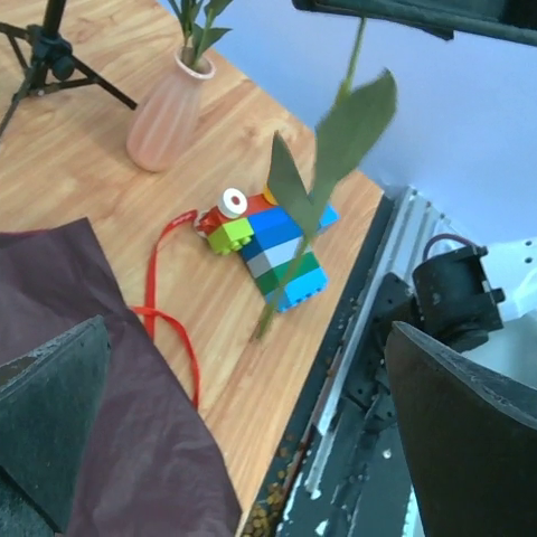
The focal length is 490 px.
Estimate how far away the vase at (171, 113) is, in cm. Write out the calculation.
Real size ≈ 5.4 cm
Endpoints: (141, 103), (196, 121)
Size in the image = √((196 - 141)² + (121 - 103)²) = 58 px
Distance from the camera = focal length · real size / size in the image = 490 · 5.4 / 58 = 45.6 cm
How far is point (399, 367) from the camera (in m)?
0.135
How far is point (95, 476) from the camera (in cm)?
33.2
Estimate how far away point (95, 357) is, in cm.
13.5
